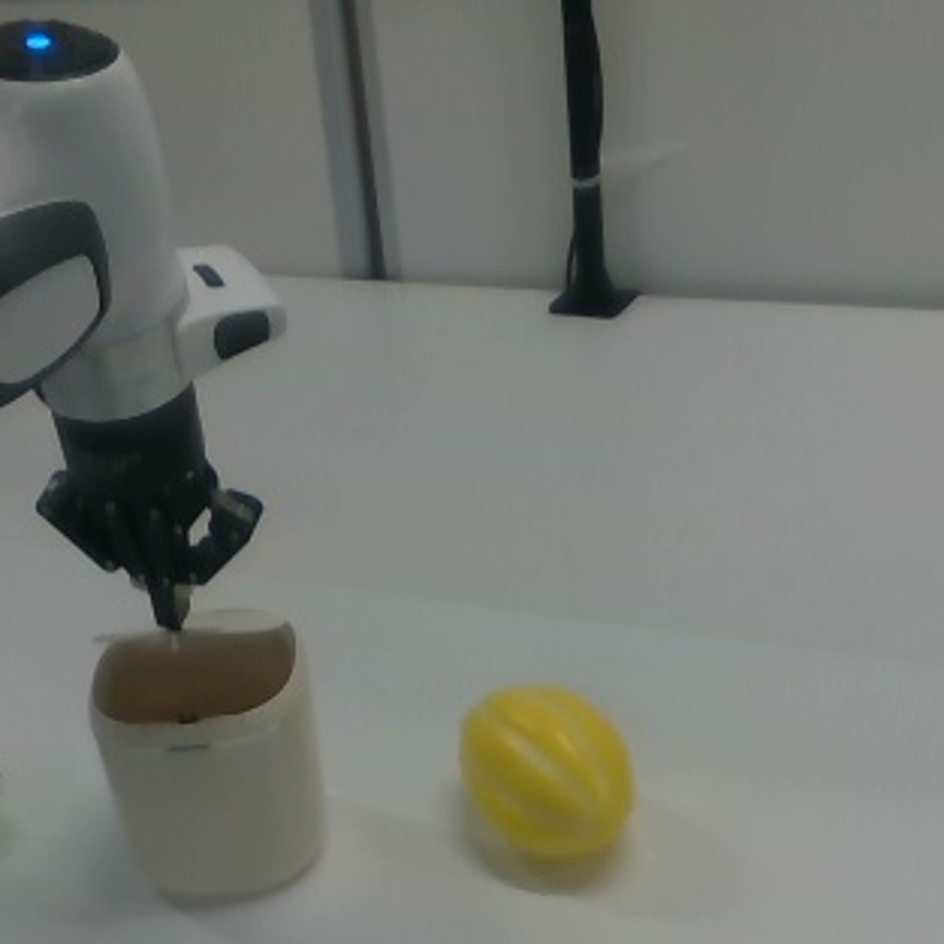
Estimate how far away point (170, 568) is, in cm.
101.5
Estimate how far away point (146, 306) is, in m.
0.86
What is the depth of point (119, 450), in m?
0.92
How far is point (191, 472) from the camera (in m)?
0.96
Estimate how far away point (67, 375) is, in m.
0.88
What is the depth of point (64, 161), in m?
0.79
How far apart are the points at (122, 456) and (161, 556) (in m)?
0.09
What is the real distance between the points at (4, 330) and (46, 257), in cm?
3.6
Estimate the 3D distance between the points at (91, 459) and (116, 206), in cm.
15.3
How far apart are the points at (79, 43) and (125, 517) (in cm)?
26.9
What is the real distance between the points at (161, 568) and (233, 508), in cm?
6.5
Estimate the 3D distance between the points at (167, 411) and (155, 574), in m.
0.14
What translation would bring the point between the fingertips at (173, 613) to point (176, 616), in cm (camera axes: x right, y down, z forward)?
0.3, 0.2, -1.5
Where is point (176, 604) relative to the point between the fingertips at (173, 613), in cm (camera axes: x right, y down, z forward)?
0.3, -0.5, -1.8
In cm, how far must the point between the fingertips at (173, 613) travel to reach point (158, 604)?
2.2
